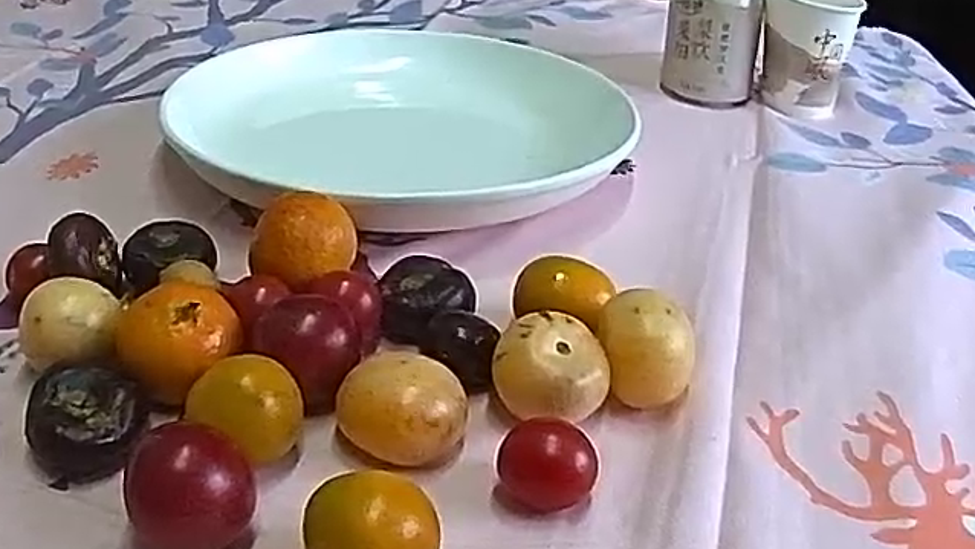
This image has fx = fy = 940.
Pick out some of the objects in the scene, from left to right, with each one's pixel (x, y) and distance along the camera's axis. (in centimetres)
- pale yellow fruit: [63, 320], 32.7 cm
- orange citrus fruit: [167, 337], 31.9 cm
- orange citrus fruit: [298, 239], 36.5 cm
- red tomato: [315, 338], 32.1 cm
- red tomato: [356, 291], 35.5 cm
- pale yellow fruit: [398, 409], 30.1 cm
- white oval plate: [411, 130], 52.7 cm
- red tomato: [541, 465], 28.6 cm
- pale yellow fruit: [547, 364], 31.4 cm
- pale yellow fruit: [647, 338], 32.1 cm

